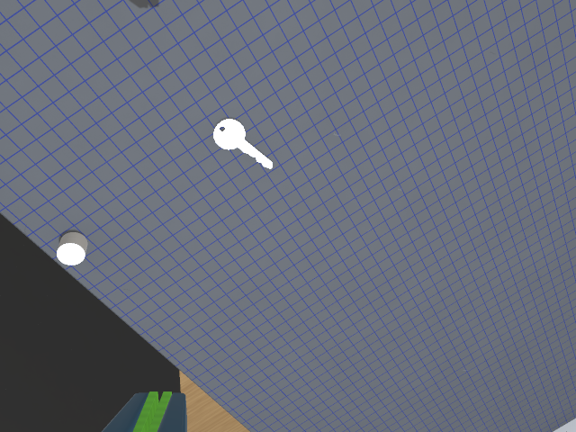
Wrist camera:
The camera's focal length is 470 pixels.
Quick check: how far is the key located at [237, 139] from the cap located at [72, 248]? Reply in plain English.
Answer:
Best guess: 149 mm.
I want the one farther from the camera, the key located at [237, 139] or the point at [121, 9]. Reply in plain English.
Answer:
The key located at [237, 139], I'd say.
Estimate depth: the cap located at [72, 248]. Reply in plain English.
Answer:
It's about 355 mm away.
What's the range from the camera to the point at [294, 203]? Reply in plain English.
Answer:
Depth: 404 mm.
